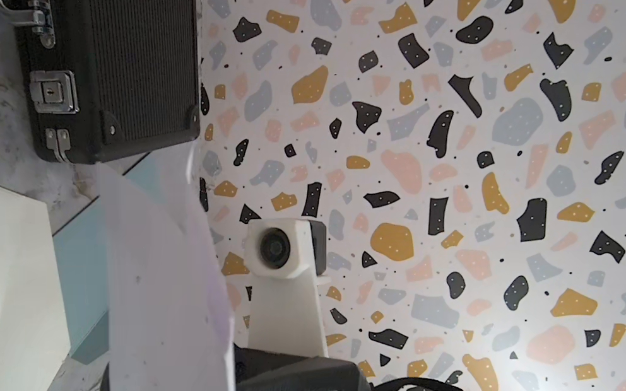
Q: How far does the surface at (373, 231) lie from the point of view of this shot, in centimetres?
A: 67.1 centimetres
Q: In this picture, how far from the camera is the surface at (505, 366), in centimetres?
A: 67.0 centimetres
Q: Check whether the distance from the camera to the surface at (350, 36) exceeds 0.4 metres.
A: yes
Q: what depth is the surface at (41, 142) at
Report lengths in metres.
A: 0.309 metres
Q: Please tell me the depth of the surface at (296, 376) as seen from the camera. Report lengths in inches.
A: 6.5 inches
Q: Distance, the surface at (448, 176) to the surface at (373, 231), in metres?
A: 0.126 metres
